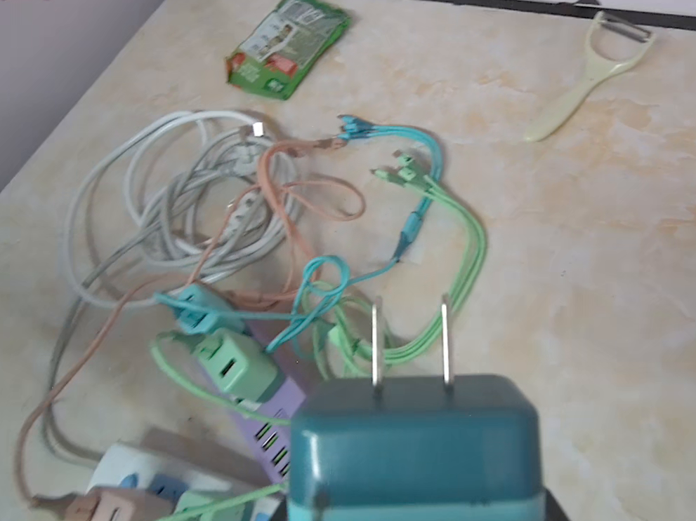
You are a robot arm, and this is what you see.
**For this photo, is the teal two-pronged charger plug @ (417, 503) or the spot at (193, 154) closer to the camera? Use a full sentence.**
Between the teal two-pronged charger plug @ (417, 503) and the spot at (193, 154), the one more in the foreground is the teal two-pronged charger plug @ (417, 503).

**Camera distance of the spot at (145, 500) (centimeters)? Use a full sentence.**
The spot at (145, 500) has a depth from the camera of 32.6 cm.

**The spot at (55, 65) is how far from the teal two-pronged charger plug @ (417, 503) (centimeters)? Use a full sentence.**
The teal two-pronged charger plug @ (417, 503) and the spot at (55, 65) are 82.8 cm apart.

**how far away is the spot at (271, 470) from the camera in this shot
Measure in centimeters. Use a full sentence.**
Seen from the camera, the spot at (271, 470) lies at a depth of 33.4 cm.

**The spot at (485, 316) closer than the spot at (199, 215)? (yes/no)**
Yes.

**In this picture, how far from the camera is the spot at (336, 44) (centimeters)? Use a full sentence.**
In this image, the depth of the spot at (336, 44) is roughly 55.2 cm.

**Could you estimate how far the spot at (55, 65) is from the camera (centimeters)? Use a full sentence.**
The spot at (55, 65) lies at roughly 72.7 cm from the camera.

**Please compute the straight-line distance between the spot at (193, 154) and the spot at (271, 470). Measure in centimeters. Use a full sentence.**
The estimated distance from the spot at (271, 470) to the spot at (193, 154) is 35.2 cm.

